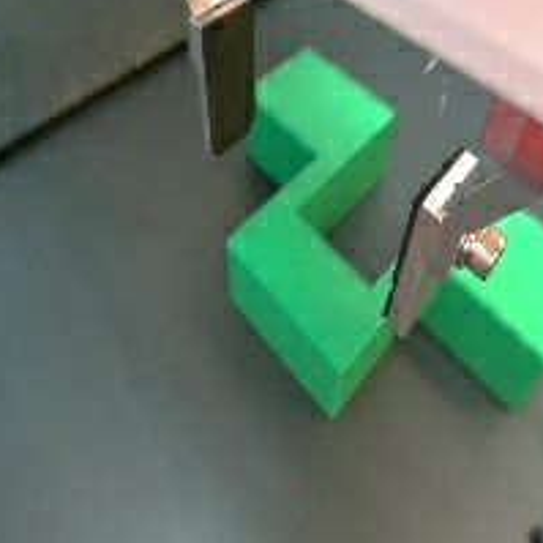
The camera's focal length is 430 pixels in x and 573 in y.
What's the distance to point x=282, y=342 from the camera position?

170 millimetres.

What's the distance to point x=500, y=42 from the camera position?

62 millimetres.

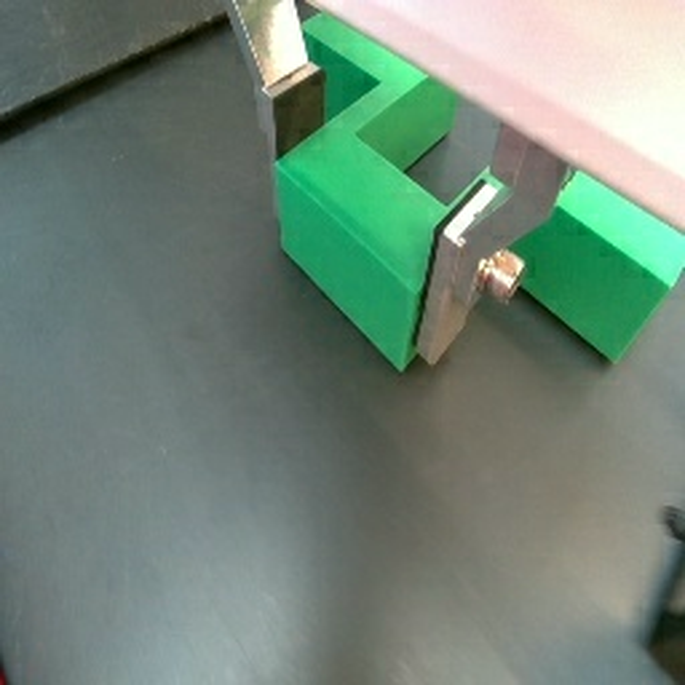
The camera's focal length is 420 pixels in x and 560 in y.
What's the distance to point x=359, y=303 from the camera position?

150 millimetres.

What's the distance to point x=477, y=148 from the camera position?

199 millimetres.

